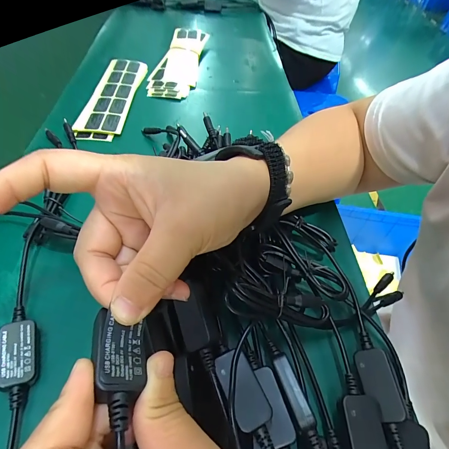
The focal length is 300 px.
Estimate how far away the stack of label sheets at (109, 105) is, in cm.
43.1
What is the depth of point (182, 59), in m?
0.514
